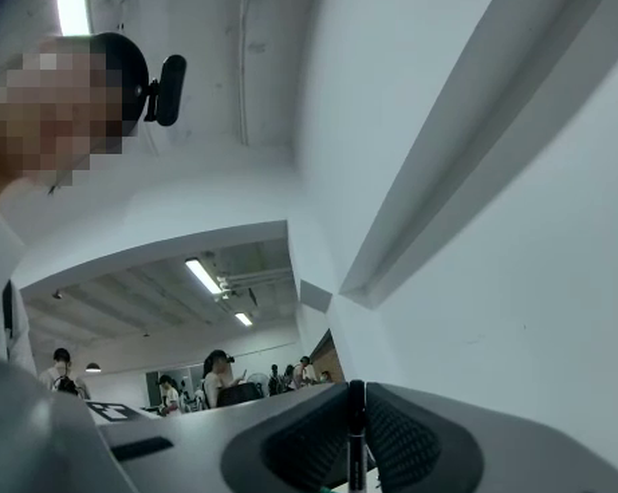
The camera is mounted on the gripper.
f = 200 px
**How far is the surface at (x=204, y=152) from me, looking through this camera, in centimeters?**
Approximately 196.1 centimeters

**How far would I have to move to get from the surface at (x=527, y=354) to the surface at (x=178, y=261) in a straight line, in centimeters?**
Approximately 475.5 centimeters

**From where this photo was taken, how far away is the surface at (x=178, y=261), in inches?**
Approximately 152.6 inches

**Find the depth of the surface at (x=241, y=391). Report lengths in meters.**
Approximately 1.309 meters

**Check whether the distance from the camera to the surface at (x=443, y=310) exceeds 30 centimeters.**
Yes

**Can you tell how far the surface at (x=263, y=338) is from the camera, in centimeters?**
Approximately 634.7 centimeters

